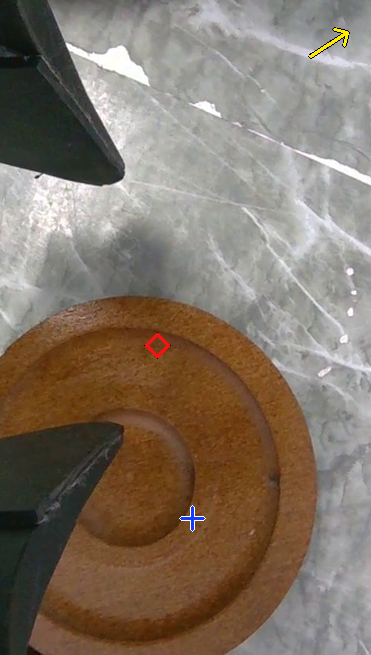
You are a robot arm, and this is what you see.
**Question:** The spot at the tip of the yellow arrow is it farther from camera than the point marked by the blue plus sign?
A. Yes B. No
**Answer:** A

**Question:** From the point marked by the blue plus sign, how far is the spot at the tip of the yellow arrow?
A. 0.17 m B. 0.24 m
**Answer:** A

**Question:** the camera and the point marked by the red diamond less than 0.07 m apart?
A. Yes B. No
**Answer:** B

